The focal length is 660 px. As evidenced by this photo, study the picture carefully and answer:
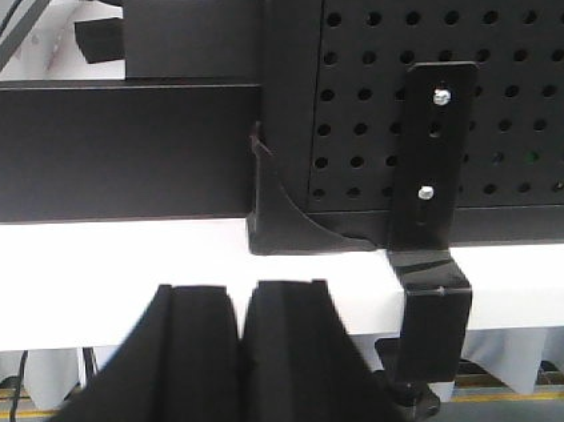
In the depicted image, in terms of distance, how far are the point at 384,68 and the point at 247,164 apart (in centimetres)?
8.5

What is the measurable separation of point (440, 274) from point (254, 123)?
0.110 m

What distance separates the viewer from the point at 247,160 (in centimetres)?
31.9

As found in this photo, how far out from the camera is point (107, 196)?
32.0cm

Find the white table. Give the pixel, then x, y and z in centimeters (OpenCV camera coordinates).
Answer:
[98, 282], at (-8.3, 3.2, 29.4)

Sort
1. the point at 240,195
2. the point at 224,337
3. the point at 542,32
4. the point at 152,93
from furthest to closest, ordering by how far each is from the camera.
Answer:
the point at 240,195 → the point at 152,93 → the point at 542,32 → the point at 224,337

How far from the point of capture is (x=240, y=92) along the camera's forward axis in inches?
11.77

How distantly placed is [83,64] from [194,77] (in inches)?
7.99

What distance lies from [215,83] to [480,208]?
0.449ft

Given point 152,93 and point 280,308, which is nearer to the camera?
point 280,308

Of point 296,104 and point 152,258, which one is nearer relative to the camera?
point 296,104

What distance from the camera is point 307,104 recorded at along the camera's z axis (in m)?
0.275

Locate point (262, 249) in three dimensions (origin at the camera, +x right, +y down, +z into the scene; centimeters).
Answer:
(-0.9, 1.8, 31.0)

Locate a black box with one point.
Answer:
(116, 143)

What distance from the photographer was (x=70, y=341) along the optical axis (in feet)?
0.944

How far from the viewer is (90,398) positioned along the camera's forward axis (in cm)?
7.9

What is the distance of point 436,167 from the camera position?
0.969 feet

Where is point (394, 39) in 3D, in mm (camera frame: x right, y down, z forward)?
(45, -70, 265)

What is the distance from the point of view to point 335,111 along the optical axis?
0.278 m

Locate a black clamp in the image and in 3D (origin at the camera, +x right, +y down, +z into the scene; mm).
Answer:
(431, 269), at (67, 26, 306)
